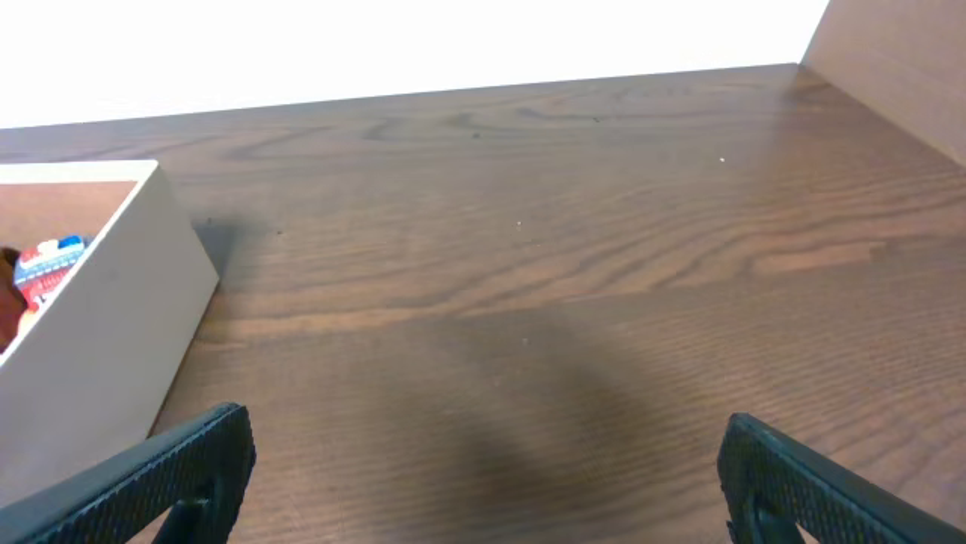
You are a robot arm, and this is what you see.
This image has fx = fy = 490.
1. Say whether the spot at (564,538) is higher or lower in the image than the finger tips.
lower
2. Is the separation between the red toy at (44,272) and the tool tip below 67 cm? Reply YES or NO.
YES
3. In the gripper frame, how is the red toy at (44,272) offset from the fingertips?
24.0 cm left, 4.1 cm down and 16.8 cm forward
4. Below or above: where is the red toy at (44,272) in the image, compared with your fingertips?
above
